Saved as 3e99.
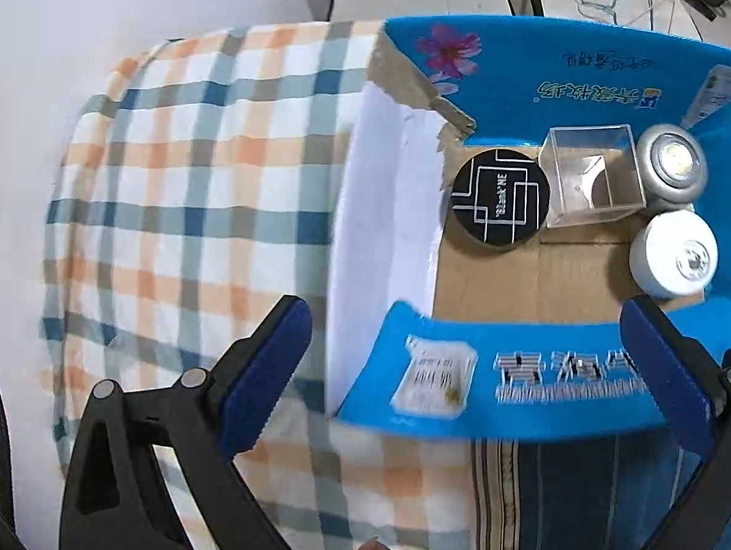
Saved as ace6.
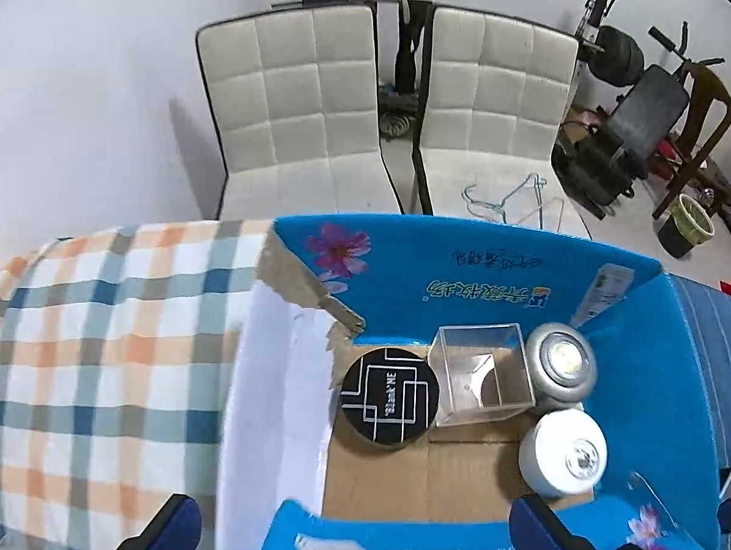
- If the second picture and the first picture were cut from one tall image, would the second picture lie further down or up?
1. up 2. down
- 1. up
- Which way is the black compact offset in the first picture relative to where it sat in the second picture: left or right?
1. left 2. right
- 2. right
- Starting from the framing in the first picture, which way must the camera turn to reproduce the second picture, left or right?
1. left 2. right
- 2. right
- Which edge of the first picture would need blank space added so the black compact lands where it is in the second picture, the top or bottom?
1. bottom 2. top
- 2. top
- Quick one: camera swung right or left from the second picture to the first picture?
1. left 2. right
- 1. left
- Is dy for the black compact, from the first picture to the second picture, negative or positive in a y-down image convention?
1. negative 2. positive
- 2. positive
